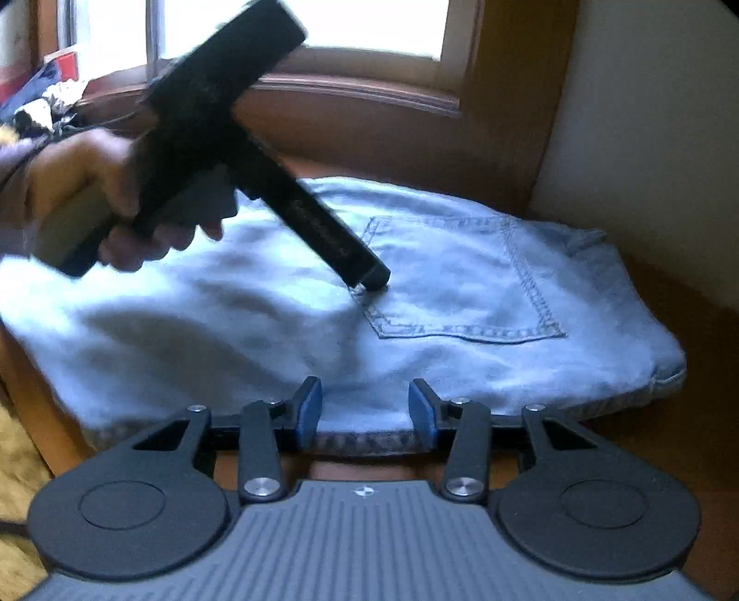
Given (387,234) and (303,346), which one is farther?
(387,234)

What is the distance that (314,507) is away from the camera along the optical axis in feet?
0.174

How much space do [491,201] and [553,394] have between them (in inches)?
11.08

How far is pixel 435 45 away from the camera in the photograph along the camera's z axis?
0.352 metres

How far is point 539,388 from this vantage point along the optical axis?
151mm

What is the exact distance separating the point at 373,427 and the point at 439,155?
319 mm

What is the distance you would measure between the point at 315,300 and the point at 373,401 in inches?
3.18

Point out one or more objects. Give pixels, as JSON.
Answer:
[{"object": "yellowish fabric", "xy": [19, 453]}]

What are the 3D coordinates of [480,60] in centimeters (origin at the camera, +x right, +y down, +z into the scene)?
(10.9, -26.1, 27.1)

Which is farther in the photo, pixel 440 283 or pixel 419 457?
pixel 440 283

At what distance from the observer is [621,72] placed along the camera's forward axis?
0.721 ft

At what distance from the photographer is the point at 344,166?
39.9 cm

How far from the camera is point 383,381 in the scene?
6.14 inches

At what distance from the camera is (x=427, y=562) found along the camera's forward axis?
4.0 cm

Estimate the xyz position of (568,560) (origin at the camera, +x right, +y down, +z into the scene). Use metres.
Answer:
(0.029, 0.037, 0.036)

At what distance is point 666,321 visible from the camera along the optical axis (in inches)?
9.35

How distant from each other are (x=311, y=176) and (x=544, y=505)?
15.30 inches
